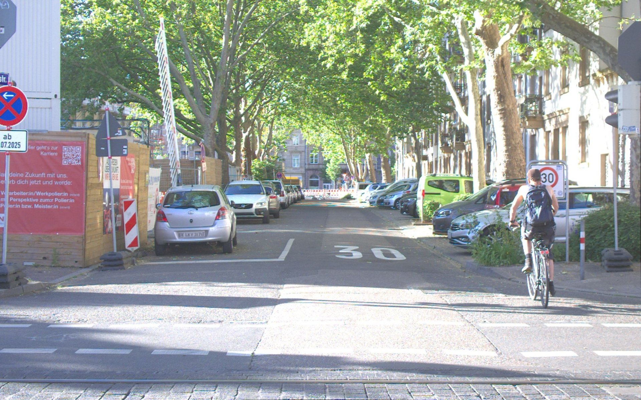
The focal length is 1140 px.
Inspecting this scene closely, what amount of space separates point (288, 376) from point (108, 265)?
12925 mm

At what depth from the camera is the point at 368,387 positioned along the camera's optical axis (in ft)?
30.0

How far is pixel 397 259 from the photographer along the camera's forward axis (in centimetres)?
2349

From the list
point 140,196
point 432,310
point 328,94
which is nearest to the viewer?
point 432,310

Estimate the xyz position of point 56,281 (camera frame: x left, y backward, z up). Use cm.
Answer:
(424, -1854, -138)

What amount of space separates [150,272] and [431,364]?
1068cm

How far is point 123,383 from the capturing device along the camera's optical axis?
932 centimetres

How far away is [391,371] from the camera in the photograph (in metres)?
9.90

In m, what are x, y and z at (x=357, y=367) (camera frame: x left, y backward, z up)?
(-0.34, -10.12, -1.51)

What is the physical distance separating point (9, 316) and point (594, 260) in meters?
9.33

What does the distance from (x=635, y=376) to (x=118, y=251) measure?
1581 centimetres

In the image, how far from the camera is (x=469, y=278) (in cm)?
1937

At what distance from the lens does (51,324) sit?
42.9ft

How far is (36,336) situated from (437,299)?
5883mm

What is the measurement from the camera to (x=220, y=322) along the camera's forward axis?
13288mm

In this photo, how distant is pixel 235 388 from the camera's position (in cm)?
901

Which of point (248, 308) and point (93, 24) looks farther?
point (93, 24)

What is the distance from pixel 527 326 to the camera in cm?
1286

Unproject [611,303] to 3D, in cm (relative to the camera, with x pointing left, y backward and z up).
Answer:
(-399, -1560, -146)

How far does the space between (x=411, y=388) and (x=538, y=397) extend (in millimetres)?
1023

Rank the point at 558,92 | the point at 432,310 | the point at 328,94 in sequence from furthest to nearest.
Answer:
the point at 328,94 → the point at 558,92 → the point at 432,310

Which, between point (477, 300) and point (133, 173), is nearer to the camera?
point (477, 300)

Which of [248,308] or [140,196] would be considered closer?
[248,308]
